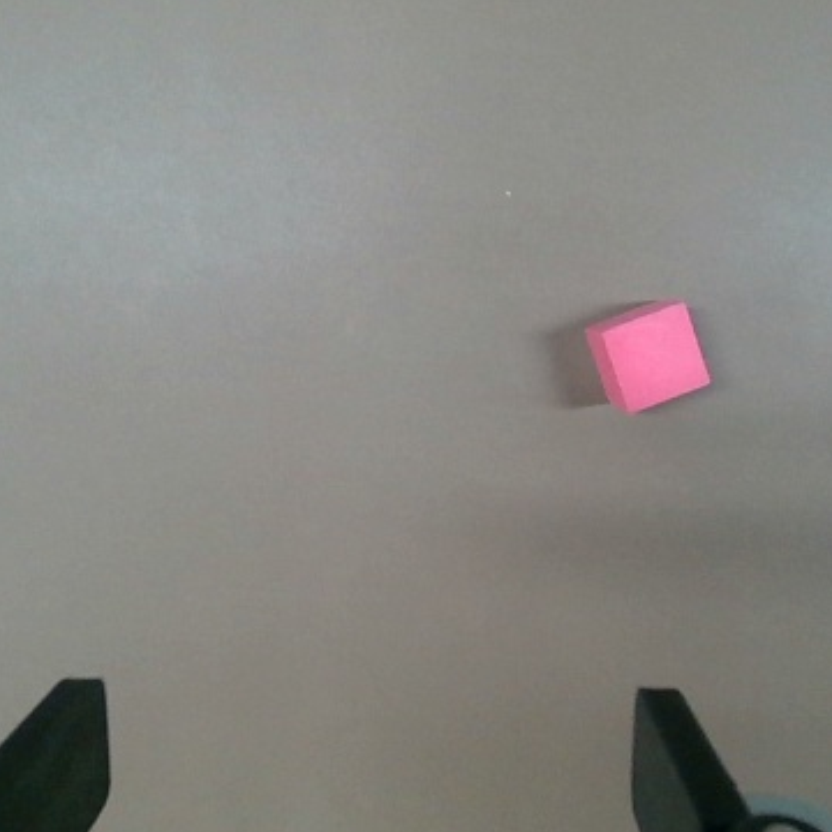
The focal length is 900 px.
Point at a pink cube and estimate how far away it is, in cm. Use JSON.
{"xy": [648, 359], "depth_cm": 59.9}
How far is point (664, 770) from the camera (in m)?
0.132
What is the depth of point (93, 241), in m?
0.645
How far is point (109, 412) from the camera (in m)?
0.660
